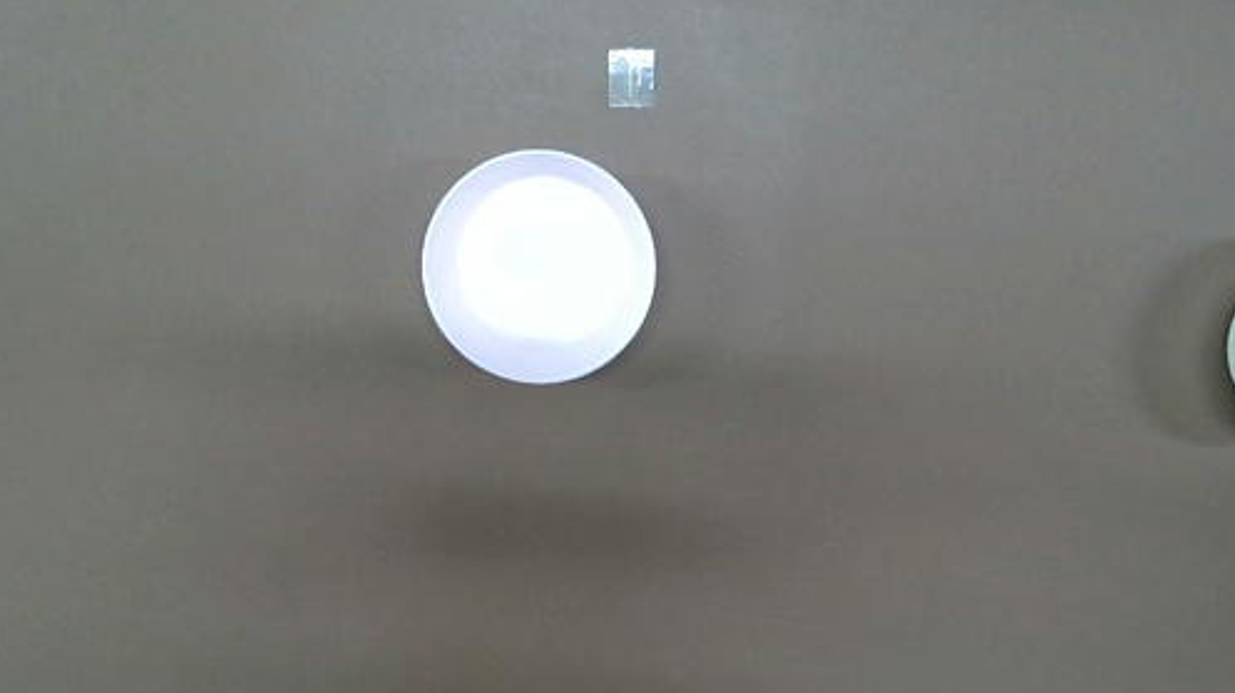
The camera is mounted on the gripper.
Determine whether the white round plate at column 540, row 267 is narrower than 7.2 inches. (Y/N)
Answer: Y
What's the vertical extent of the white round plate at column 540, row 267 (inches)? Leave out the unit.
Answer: 0.6
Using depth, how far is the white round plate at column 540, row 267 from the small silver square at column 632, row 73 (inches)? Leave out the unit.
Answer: 4.5
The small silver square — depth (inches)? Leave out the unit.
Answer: 20.0
